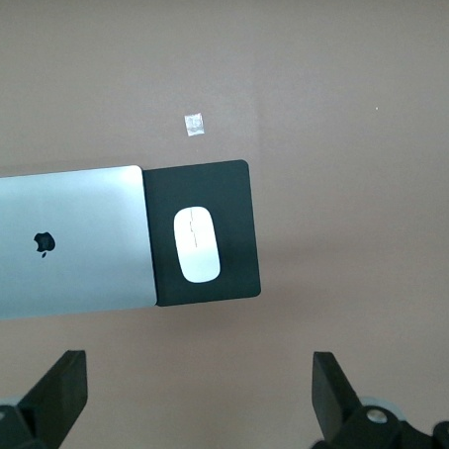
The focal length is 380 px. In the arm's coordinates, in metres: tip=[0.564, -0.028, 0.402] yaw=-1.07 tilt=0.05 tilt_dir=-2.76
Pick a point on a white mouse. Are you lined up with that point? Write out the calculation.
White mouse: at (194, 230)
Where the gripper would land: (219, 220)
Offset right in the image ≈ -0.037 m
Offset up in the image ≈ -0.014 m
Image right, in the arm's axes = (cos(yaw), sin(yaw)) = (cos(-1.07), sin(-1.07)) = (0.480, -0.877)
Image up, in the arm's axes = (-sin(yaw), cos(yaw)) = (0.877, 0.480)
Move = offset right · image right + offset up · image up = -0.037 · (0.480, -0.877) + (-0.014) · (0.877, 0.480) = (-0.030, 0.026) m
Target = tip + move = (0.564, -0.028) + (-0.030, 0.026) = (0.534, -0.002) m
Length of the move = √((-0.030)² + 0.026²) = 0.040 m
Lined up (within 0.02 m)? 0.040 ≥ 0.02, so no
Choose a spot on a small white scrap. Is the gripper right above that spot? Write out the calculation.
Small white scrap: at (194, 122)
Where the gripper would land: (219, 220)
Offset right in the image ≈ -0.034 m
Offset up in the image ≈ 0.143 m
Image right, in the arm's axes = (cos(yaw), sin(yaw)) = (cos(-1.07), sin(-1.07)) = (0.480, -0.877)
Image up, in the arm's axes = (-sin(yaw), cos(yaw)) = (0.877, 0.480)
Move = offset right · image right + offset up · image up = -0.034 · (0.480, -0.877) + 0.143 · (0.877, 0.480) = (0.109, 0.098) m
Target = tip + move = (0.564, -0.028) + (0.109, 0.098) = (0.673, 0.070) m
Length of the move = √(0.109² + 0.098²) = 0.147 m
Lined up (within 0.02 m)? 0.147 ≥ 0.02, so no
